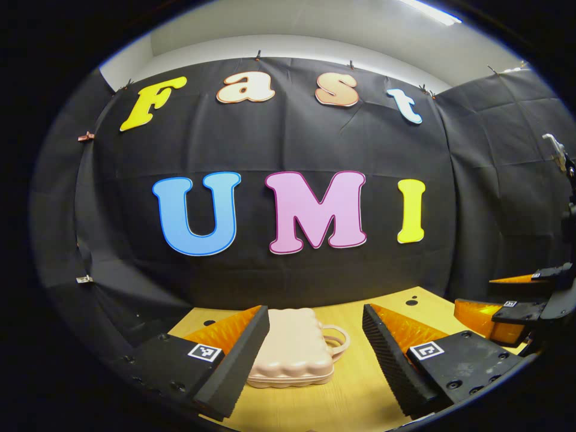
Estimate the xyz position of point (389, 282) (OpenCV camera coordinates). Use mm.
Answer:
(422, 323, 689)

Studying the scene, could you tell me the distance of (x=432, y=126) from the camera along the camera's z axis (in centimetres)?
68.0

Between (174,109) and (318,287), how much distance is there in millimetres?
1079

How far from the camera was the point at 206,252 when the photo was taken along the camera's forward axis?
626 mm

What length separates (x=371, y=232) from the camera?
2.165 ft

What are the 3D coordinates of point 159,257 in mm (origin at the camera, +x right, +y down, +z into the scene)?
(-529, 180, 635)

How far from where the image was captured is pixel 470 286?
0.562 m

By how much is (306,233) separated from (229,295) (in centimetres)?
42.2

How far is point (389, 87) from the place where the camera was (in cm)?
70.4

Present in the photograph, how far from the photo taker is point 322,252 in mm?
663

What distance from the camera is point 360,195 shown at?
66.4cm

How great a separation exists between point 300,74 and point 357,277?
3.466 ft

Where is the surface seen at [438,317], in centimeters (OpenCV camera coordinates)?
(54.4, 43.5, 45.3)

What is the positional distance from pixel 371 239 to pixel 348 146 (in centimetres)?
41.6

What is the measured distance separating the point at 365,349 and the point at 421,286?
49.2 centimetres

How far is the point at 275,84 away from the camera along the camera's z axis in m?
0.664

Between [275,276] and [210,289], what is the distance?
11.01 inches

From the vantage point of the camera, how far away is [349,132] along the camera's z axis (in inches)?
26.48
